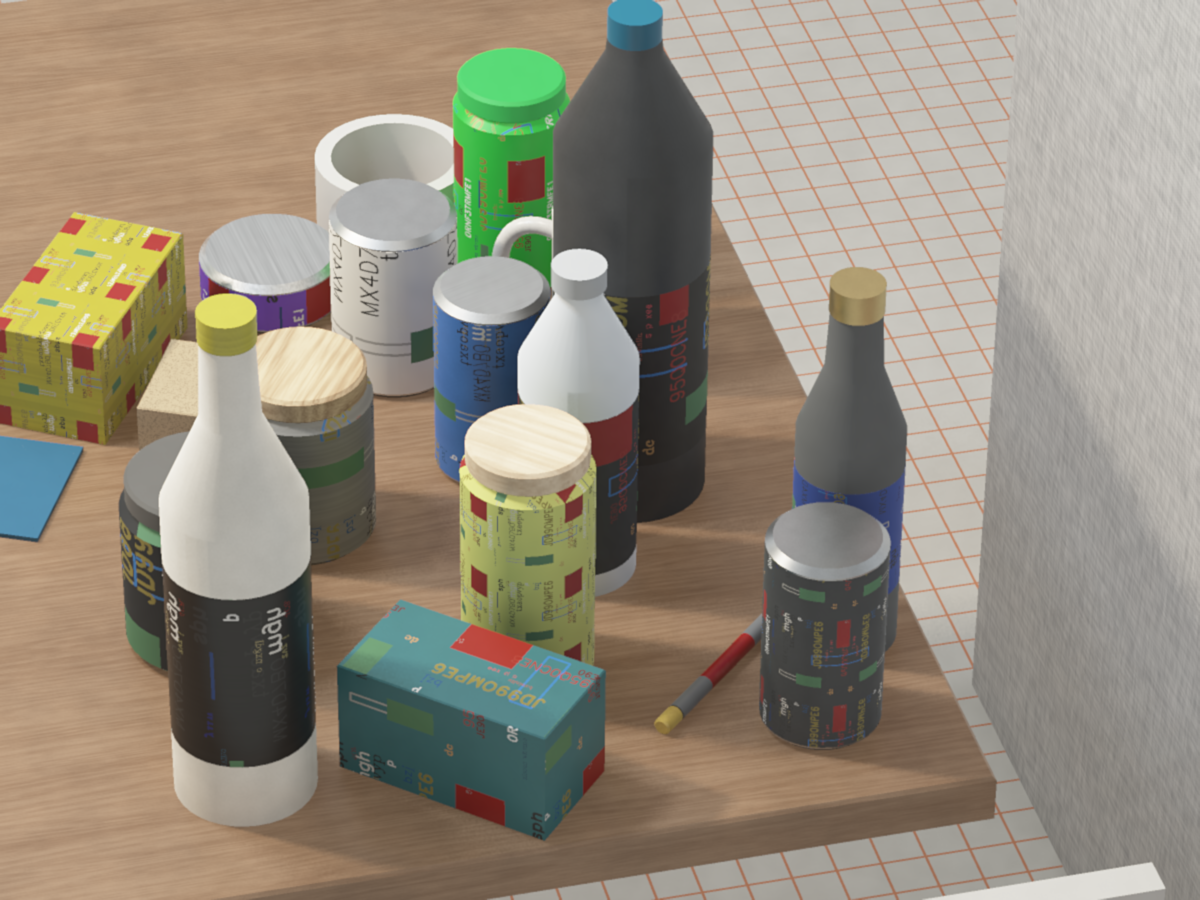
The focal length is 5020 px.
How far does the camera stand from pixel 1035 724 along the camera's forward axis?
3.721 meters

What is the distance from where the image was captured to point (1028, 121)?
11.579 ft

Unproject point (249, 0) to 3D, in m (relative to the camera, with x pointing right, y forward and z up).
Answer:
(-0.231, 3.306, 0.296)

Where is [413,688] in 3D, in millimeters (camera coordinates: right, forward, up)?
(-97, 2612, -124)

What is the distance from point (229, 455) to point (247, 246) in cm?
51.4

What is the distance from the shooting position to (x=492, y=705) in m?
2.601

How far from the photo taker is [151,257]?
293.6cm

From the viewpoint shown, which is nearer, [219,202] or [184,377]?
[184,377]

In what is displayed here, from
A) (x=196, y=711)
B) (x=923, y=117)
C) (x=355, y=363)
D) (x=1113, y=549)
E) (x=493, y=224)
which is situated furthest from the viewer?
(x=923, y=117)

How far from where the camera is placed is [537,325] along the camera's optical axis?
2.721m

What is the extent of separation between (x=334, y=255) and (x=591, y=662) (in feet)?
1.070

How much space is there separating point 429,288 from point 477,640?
12.71 inches

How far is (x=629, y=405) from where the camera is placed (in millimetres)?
2730

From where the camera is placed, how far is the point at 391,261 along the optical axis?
2.882m

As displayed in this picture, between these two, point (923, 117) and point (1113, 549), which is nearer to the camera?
point (1113, 549)

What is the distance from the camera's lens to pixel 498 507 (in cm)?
263.5

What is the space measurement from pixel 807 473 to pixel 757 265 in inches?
65.66
